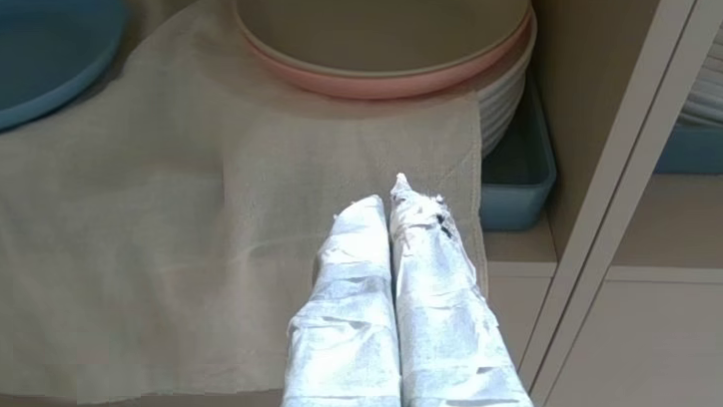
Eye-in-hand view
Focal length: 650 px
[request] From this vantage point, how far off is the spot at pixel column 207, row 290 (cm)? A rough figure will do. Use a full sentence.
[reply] The range from the camera to the spot at pixel column 207, row 290 is 41 cm.
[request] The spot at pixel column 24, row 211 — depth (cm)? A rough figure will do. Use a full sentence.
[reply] The camera is separated from the spot at pixel column 24, row 211 by 40 cm.
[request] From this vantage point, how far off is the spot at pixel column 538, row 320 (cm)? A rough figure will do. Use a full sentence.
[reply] In this image, the depth of the spot at pixel column 538, row 320 is roughly 46 cm.
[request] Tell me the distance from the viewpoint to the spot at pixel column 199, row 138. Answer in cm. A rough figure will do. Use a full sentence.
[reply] The depth of the spot at pixel column 199, row 138 is 41 cm.
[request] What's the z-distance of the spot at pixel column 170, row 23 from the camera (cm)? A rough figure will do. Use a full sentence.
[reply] The spot at pixel column 170, row 23 is at a depth of 46 cm.
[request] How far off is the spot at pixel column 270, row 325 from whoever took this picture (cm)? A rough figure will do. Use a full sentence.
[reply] Measured from the camera, the spot at pixel column 270, row 325 is 42 cm away.
